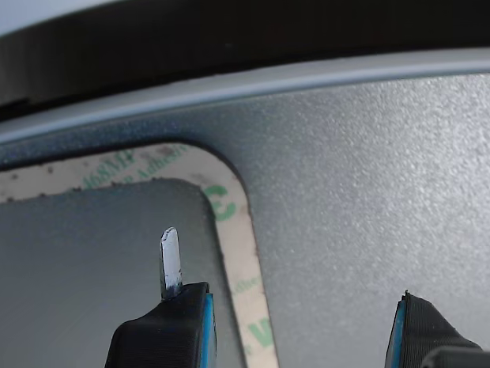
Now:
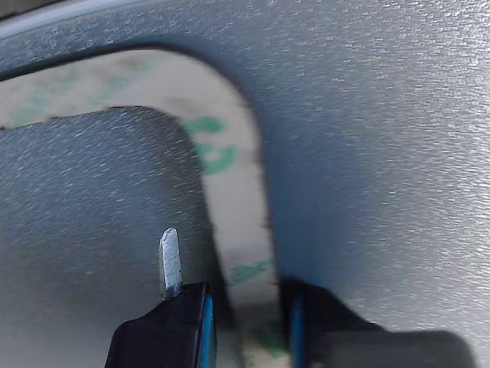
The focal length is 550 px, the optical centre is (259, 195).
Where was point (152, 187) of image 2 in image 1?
[179, 230]
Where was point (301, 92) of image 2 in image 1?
[272, 169]
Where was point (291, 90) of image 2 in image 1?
[266, 168]
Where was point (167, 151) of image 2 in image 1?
[190, 207]
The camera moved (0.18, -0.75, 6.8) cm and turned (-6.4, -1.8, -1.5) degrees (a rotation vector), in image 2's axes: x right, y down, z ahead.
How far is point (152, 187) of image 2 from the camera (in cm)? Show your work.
Match in image 1: (179, 230)
Lens distortion: small
Corrected for the turn = (179, 230) rotated by (6.4, 1.8, 1.5) degrees = (197, 167)
Parallax in x = 197 - 152 = 45 px
Pixels from centre = 197 - 259 = -62 px
Depth = (focal length · move right - pixels from centre · move ahead) / parallax = (550 · 0.18 - (-62) · 6.8) / 45 = (99 - (-421.6)) / 45 = 520.6 / 45 = 11.6 cm
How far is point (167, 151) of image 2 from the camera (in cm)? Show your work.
Match in image 1: (190, 207)
Lens distortion: small
Corrected for the turn = (190, 207) rotated by (6.4, 1.8, 1.5) degrees = (208, 144)
Parallax in x = 208 - 167 = 41 px
Pixels from centre = 208 - 259 = -51 px
Depth = (focal length · move right - pixels from centre · move ahead) / parallax = (550 · 0.18 - (-51) · 6.8) / 41 = (99 - (-346.8)) / 41 = 445.8 / 41 = 10.9 cm
